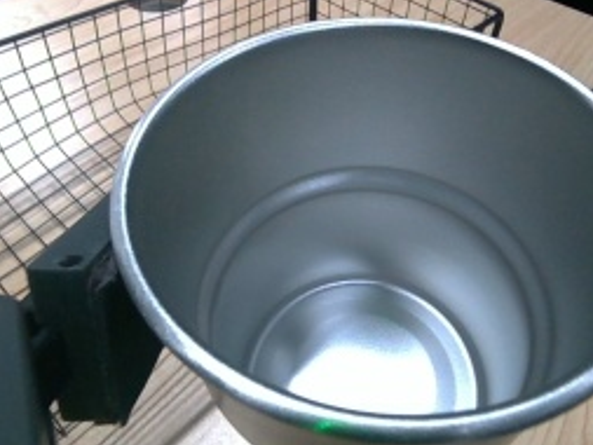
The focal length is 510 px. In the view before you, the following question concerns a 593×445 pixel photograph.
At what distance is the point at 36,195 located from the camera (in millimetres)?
283

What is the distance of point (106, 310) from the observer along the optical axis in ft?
0.248

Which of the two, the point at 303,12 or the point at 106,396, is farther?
the point at 303,12

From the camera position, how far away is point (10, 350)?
0.212 feet

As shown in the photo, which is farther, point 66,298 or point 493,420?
point 66,298

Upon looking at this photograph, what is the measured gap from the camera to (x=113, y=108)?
0.328 meters

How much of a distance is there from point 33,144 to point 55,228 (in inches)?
2.82

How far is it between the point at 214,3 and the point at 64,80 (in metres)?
0.142

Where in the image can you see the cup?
[392,268]

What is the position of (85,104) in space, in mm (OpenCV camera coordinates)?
(-133, -76, 332)

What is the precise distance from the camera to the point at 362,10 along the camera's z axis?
418 millimetres

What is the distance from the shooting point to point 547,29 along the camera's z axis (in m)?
0.405

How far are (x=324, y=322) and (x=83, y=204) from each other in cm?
19.6

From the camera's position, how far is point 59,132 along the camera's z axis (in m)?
0.317

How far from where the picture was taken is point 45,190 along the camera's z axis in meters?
0.285

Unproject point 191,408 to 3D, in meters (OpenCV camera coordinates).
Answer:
(-0.042, 0.075, 0.209)

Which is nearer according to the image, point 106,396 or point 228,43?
point 106,396
